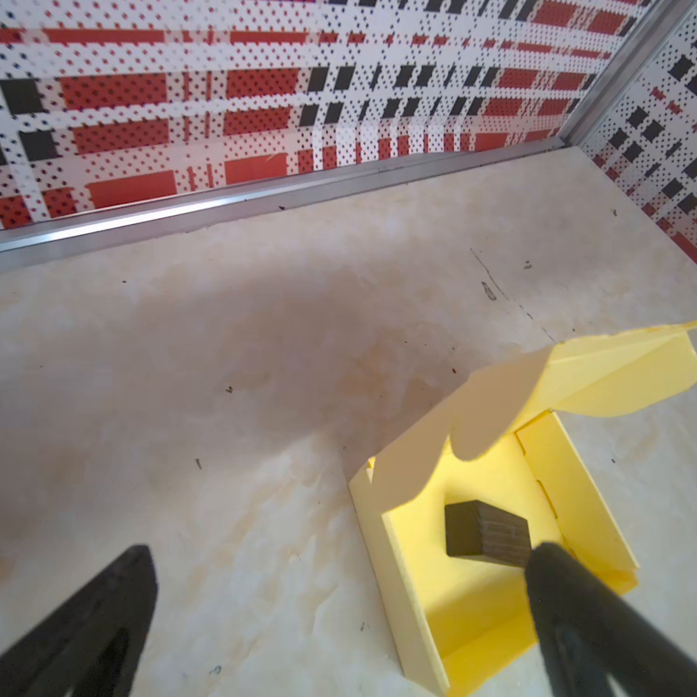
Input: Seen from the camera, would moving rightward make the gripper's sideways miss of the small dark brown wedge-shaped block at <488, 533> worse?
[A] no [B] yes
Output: A
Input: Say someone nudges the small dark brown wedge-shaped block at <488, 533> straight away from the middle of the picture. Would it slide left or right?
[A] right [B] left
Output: A
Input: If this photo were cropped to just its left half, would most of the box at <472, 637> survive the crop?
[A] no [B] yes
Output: A
